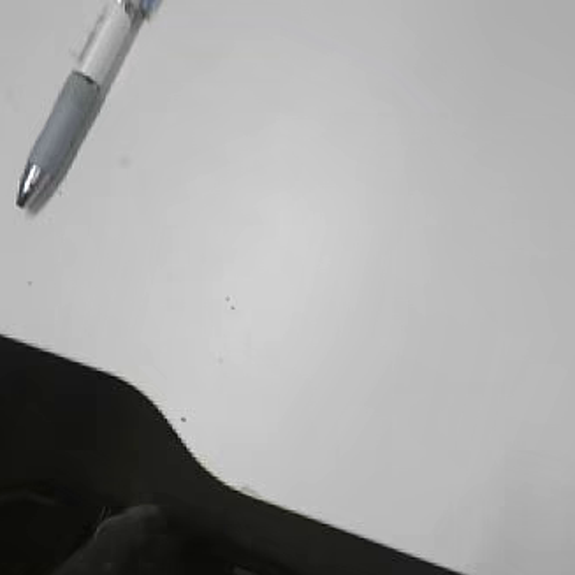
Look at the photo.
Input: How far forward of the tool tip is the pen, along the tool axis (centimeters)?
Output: roughly 26.0 cm
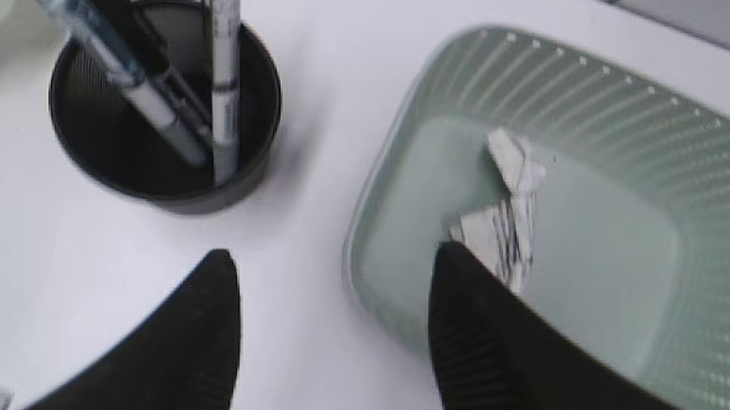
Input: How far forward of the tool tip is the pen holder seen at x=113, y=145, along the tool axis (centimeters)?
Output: roughly 16.0 cm
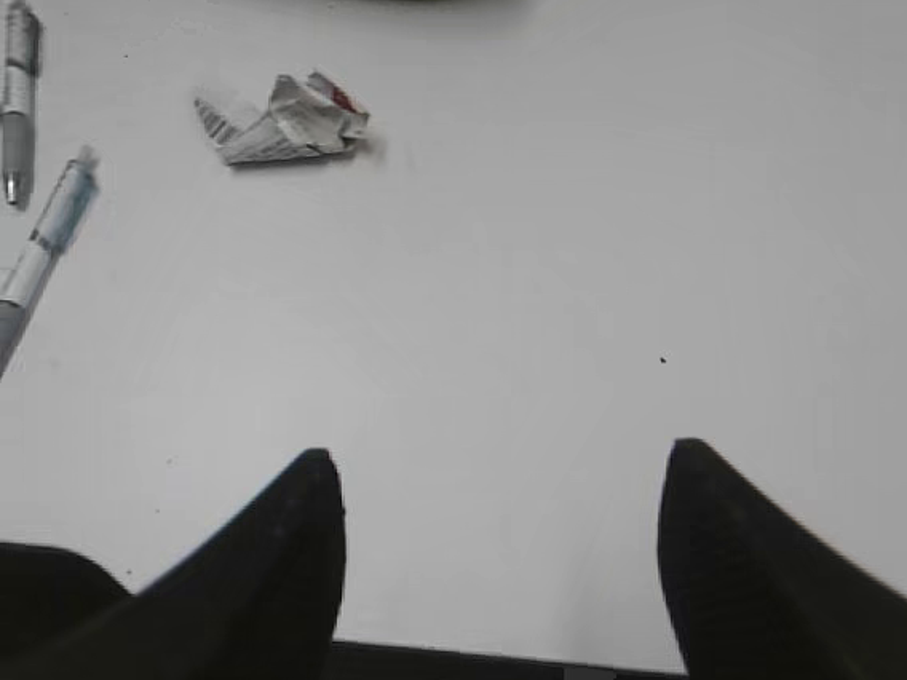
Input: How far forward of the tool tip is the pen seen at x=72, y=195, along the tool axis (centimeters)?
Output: roughly 27.4 cm
